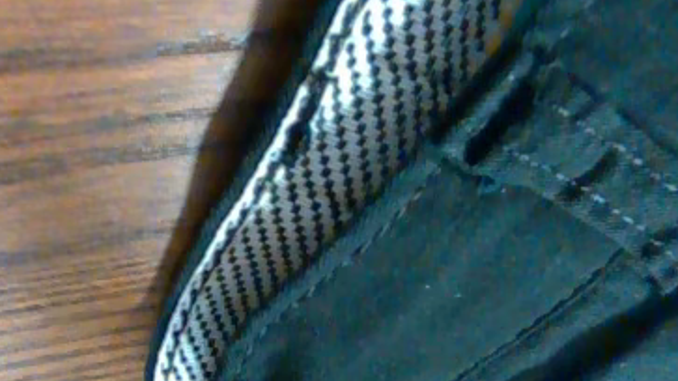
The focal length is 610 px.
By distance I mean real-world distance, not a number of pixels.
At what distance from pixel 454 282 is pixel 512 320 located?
1.6 centimetres

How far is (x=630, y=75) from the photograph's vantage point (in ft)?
0.271

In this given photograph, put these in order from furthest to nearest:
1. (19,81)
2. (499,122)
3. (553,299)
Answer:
(553,299) > (499,122) > (19,81)

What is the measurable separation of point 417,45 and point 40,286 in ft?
0.166

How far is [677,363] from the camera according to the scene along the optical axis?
122 millimetres

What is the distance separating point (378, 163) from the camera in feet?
0.238

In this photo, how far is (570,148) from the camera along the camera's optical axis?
8.3 cm

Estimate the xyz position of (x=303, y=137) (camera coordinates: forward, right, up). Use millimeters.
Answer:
(67, -4, 6)

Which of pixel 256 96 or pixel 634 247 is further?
pixel 634 247

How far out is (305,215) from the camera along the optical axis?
0.072m

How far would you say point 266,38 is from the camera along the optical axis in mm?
62

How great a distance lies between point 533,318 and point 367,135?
1.83 inches

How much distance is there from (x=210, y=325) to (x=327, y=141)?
0.027 m

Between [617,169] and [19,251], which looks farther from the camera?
[617,169]

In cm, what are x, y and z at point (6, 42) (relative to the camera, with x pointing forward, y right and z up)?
(5.3, -3.1, 1.4)

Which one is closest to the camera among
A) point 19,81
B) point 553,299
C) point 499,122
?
point 19,81

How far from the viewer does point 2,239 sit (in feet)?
0.204

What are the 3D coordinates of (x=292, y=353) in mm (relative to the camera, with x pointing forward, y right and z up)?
(81, -6, -22)

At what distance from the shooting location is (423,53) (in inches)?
2.67

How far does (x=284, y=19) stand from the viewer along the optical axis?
0.204 feet

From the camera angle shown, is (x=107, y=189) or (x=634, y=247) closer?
(x=107, y=189)
